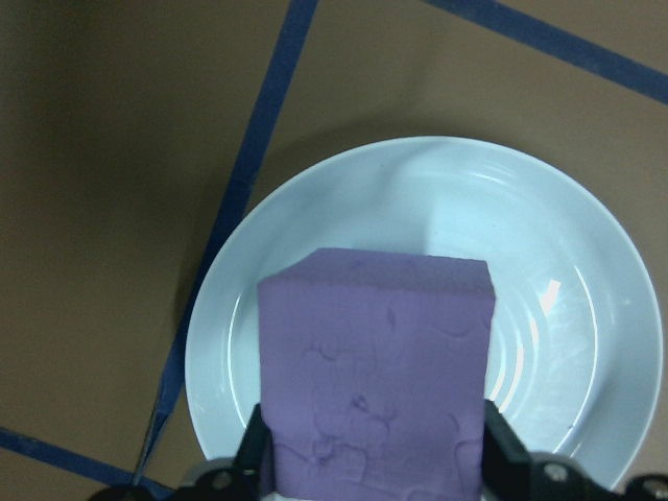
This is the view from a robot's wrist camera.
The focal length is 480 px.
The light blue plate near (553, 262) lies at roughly 21.4 centimeters from the camera.
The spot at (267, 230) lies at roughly 20.9 centimeters from the camera.
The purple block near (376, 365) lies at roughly 12.8 centimeters from the camera.
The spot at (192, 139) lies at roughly 21.1 centimeters from the camera.
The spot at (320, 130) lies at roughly 20.8 centimeters from the camera.
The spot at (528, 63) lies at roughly 20.4 centimeters from the camera.
